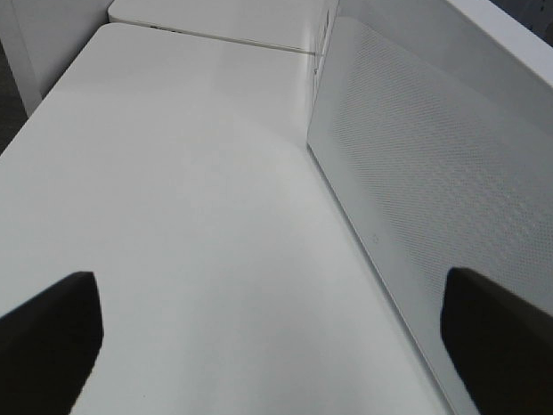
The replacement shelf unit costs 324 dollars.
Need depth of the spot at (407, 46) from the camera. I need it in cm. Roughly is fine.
32
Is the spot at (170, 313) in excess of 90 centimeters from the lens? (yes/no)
No
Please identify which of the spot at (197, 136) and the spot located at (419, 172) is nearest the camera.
spot located at (419, 172)
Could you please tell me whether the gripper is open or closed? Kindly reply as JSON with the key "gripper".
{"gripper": "open"}
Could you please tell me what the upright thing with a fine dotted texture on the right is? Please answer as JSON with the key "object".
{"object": "panel"}
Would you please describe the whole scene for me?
The view looks down on a plain, smooth white surface with nothing resting on it. An upright panel stands along the right side, and another white surface can be seen beyond a seam at the top. Two dark shapes, which look like the gripper's fingers, come in from the lower left and lower right edges.
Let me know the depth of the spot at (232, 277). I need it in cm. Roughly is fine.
41
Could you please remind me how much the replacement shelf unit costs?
324 dollars
